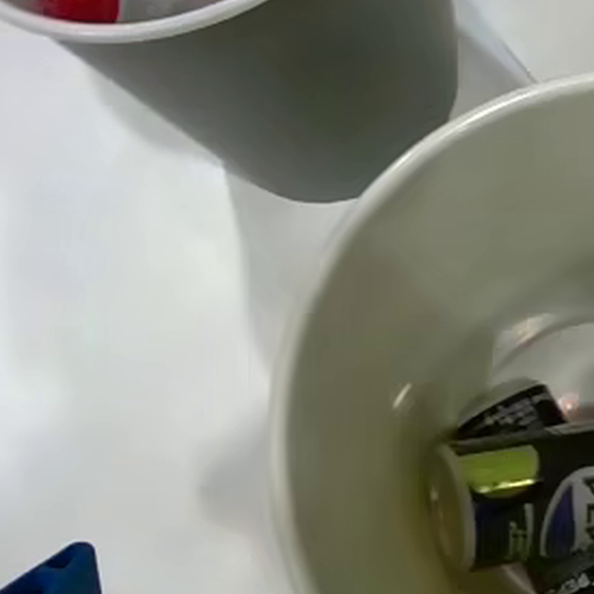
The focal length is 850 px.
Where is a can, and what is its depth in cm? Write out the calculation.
Pixel: (569, 489)
Edges: (556, 428), (573, 554)
Apparent size = sqrt((573 - 556)^2 + (554 - 428)^2) = 127 px
Real size ≈ 5.2 cm
Depth = focal length * real size / apparent size = 850 * 5.2 / 127 = 34.8 cm
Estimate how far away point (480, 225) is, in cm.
32.1
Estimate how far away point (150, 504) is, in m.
0.479
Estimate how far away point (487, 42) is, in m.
0.521
